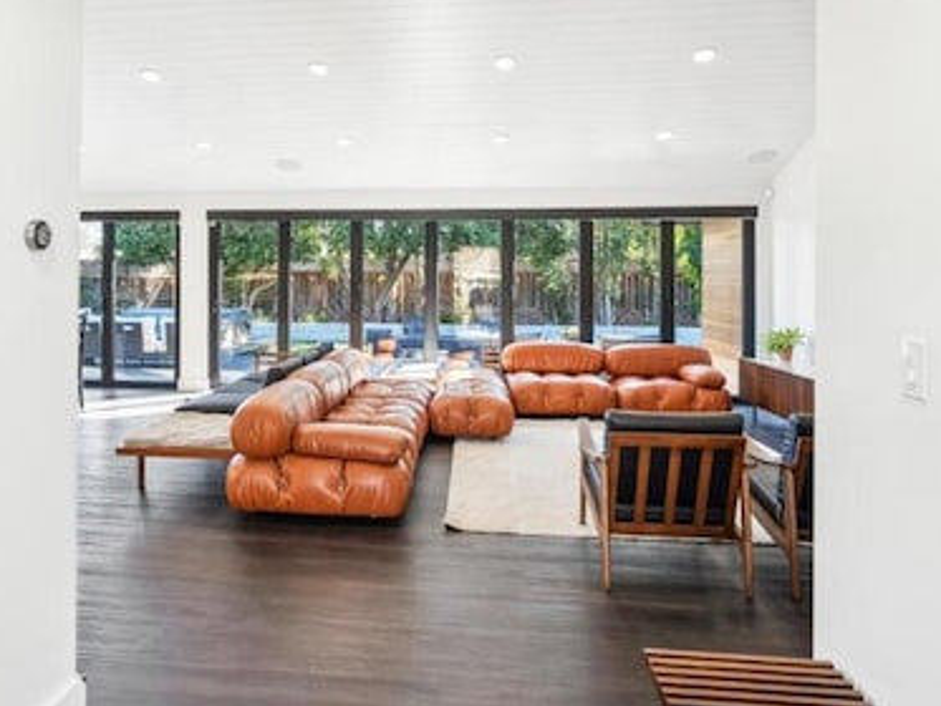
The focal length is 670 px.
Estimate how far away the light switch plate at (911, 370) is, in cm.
143.2
